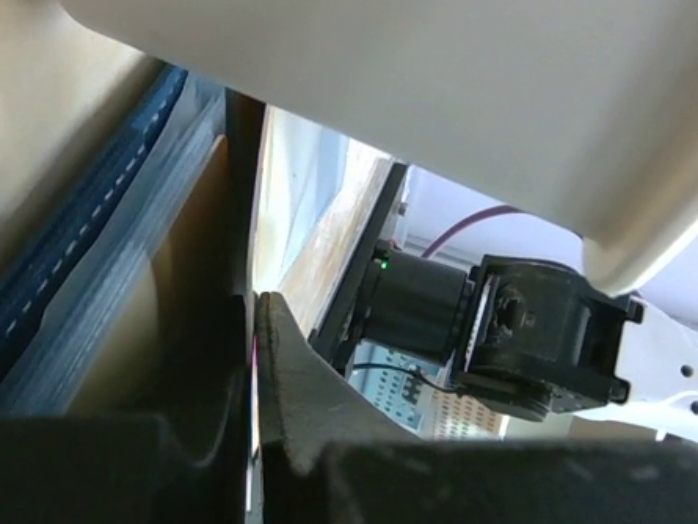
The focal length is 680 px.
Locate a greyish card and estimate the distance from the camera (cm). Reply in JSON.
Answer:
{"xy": [460, 14], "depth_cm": 4.7}

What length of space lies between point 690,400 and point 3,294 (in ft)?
1.294

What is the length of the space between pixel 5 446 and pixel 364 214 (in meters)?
0.381

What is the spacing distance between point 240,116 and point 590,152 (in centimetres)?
8.4

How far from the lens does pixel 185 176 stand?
108 mm

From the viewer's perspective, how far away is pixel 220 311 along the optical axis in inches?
5.07

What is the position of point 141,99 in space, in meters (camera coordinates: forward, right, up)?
(0.097, -0.031, 0.024)

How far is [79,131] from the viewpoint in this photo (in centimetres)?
8.5

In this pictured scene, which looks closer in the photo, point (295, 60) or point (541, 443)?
point (541, 443)

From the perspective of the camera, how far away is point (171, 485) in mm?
36

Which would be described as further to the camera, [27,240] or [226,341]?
[226,341]

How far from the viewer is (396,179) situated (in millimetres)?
479

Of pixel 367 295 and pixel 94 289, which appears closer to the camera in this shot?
pixel 94 289

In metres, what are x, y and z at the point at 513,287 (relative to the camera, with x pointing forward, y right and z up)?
(0.403, 0.092, -0.014)

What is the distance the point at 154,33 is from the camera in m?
0.065

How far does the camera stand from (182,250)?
116 millimetres

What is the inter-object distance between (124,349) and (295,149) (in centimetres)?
6.6

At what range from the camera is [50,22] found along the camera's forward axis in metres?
0.072
